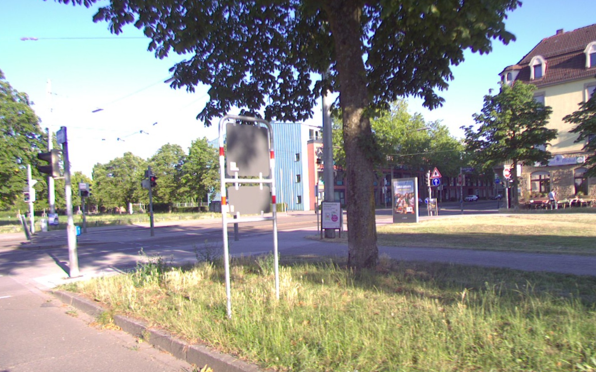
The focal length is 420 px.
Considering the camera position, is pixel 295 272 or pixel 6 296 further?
pixel 6 296

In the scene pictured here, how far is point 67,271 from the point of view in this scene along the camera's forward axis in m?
10.8

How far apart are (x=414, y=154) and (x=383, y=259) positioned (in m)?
62.0

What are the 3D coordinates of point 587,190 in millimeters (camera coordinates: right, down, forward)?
(29718, 446, 41134)

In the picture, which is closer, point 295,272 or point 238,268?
point 295,272

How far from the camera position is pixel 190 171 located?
190ft

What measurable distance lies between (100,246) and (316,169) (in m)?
48.4

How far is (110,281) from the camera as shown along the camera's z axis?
860 centimetres

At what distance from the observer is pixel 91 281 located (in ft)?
28.3

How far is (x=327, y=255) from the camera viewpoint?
10293mm

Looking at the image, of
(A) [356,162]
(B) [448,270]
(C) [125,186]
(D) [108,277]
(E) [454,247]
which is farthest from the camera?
(C) [125,186]

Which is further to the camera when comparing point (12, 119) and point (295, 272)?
point (12, 119)

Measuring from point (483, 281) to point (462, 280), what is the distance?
39 centimetres

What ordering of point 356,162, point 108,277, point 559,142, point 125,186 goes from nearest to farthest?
point 356,162 → point 108,277 → point 559,142 → point 125,186

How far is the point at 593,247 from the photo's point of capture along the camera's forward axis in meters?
9.38

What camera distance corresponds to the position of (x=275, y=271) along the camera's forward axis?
687cm

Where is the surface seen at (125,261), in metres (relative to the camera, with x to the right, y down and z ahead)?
(-4.92, 2.13, 12.20)

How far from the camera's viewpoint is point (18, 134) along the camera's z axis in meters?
34.9

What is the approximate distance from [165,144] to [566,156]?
5244 cm

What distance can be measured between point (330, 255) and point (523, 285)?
5037 mm

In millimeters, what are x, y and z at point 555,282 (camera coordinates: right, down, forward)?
(3737, 1347, 5758)

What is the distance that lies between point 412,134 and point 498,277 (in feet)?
209

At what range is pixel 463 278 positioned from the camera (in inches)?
249
